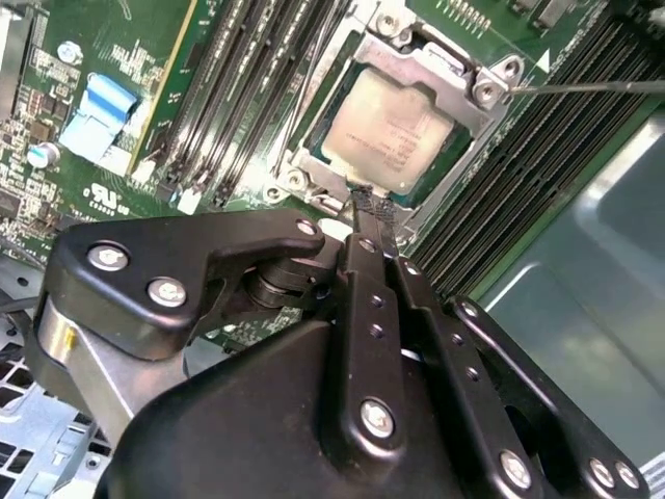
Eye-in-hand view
### what is distance of the cpu cover at [421, 62] to the camera
Options: 15.2 cm | 9.4 cm
15.2 cm

### What's the distance to the thin metal locking lever at [592, 87] from the camera position?
Options: 20.0 cm | 12.2 cm
12.2 cm

### Compute the depth of the point at [426, 430] in camera coordinates.
Options: 7.4 cm | 11.9 cm
7.4 cm

### How far does the camera sit from the point at [165, 284]?
Options: 13.5 cm | 25.6 cm | 7.1 cm
7.1 cm

